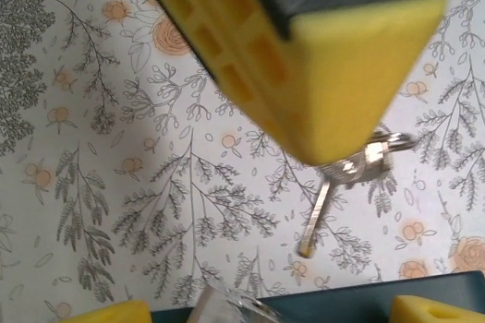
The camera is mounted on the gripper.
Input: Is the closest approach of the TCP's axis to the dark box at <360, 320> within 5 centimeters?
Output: yes
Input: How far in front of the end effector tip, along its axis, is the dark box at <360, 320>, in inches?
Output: Approximately 0.3 inches.
